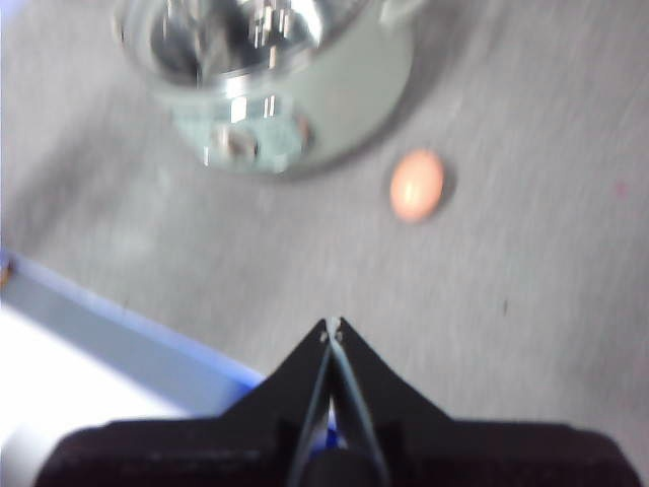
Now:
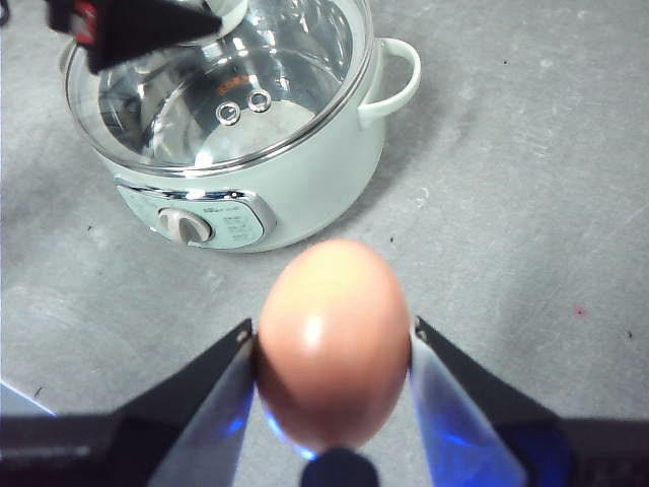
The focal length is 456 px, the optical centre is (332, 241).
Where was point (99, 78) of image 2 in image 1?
[148, 23]
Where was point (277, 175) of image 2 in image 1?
[310, 79]
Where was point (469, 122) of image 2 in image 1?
[499, 26]
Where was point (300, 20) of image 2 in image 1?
out of view
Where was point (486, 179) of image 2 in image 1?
[519, 77]
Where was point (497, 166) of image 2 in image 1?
[530, 64]
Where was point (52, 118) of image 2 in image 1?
[111, 81]
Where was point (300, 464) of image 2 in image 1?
hidden
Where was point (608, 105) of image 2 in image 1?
out of view
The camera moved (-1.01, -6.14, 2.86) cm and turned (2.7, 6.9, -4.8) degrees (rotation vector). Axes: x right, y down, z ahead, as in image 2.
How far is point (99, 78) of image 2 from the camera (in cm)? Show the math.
Match in image 1: (148, 23)
Lens distortion: small
With the camera's turn undone = (148, 23) rotated by (-2.7, -6.9, 4.8) degrees = (105, 20)
Disparity in y = 20 - 78 = -58 px
Pixels from centre = 20 - 241 = -221 px
Depth = (focal length × move down - pixels from centre × move ahead) / disparity = (456 × (-6.14) - (-221) × 2.86) / (-58) = (-2799.84 - (-632.06)) / (-58) = -2167.78 / (-58) = 37.4 cm
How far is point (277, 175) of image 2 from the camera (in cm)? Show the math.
Match in image 1: (310, 79)
Lens distortion: small
With the camera's turn undone = (310, 79) rotated by (-2.7, -6.9, 4.8) degrees = (268, 98)
Disparity in y = 98 - 175 = -77 px
Pixels from centre = 98 - 241 = -143 px
Depth = (focal length × move down - pixels from centre × move ahead) / disparity = (456 × (-6.14) - (-143) × 2.86) / (-77) = (-2799.84 - (-408.98)) / (-77) = -2390.86 / (-77) = 31.1 cm
